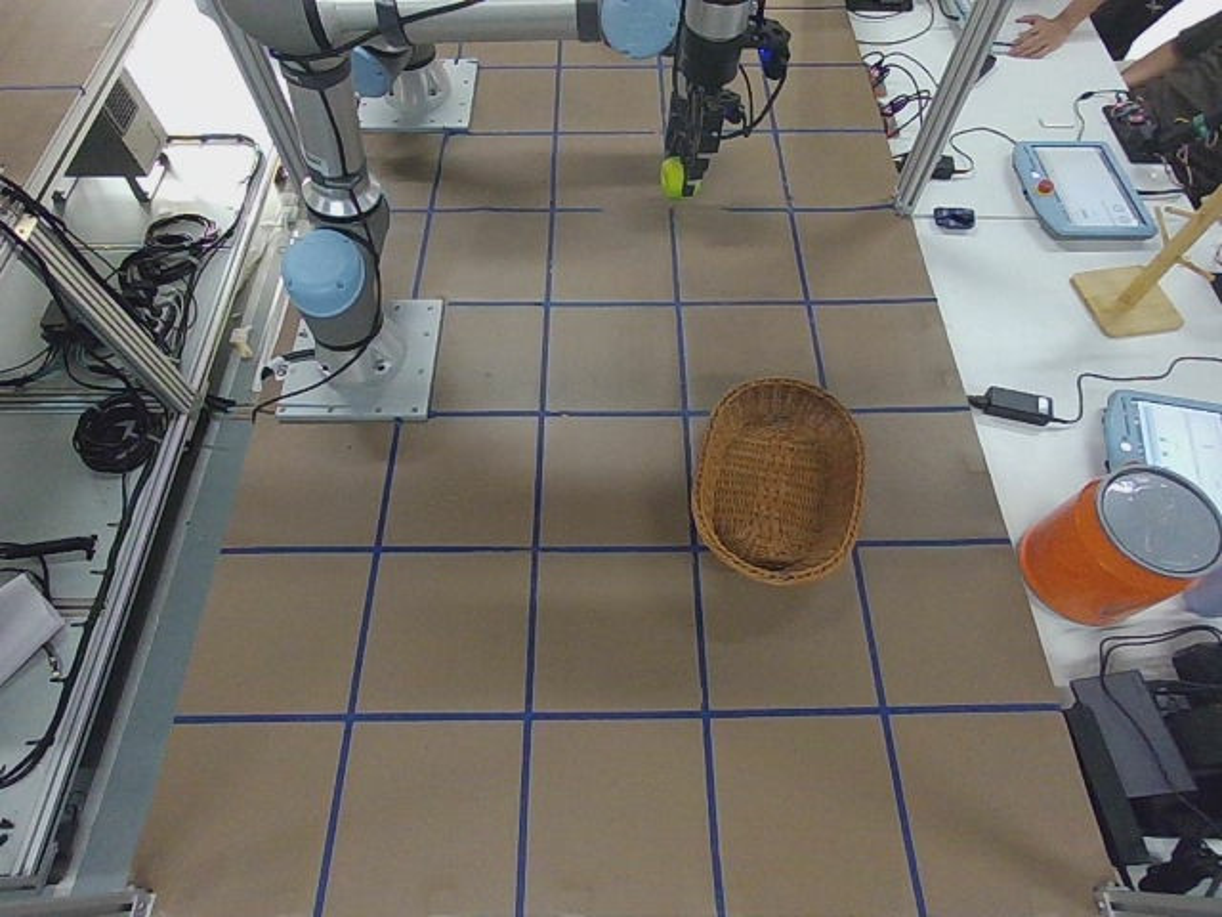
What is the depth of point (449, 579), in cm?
104.2
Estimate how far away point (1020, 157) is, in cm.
156.4
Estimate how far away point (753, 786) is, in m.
0.903
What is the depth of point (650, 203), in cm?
143.6
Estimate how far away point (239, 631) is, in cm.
100.4
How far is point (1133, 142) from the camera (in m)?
1.608
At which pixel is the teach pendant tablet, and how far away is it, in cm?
(1075, 190), 152.5 cm
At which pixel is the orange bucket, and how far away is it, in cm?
(1121, 543), 92.3 cm
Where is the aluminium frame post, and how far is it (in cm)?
(976, 48), 110.8 cm
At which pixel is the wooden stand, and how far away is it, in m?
(1121, 302), 1.374 m
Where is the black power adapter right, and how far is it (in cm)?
(1001, 402), 125.6 cm
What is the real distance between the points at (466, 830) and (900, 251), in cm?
122.7
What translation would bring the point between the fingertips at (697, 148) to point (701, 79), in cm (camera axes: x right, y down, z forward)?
-1.0, -3.4, -12.2
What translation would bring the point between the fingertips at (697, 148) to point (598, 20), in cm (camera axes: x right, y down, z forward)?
-13.6, 0.5, -30.9
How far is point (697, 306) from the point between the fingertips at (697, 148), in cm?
33.9
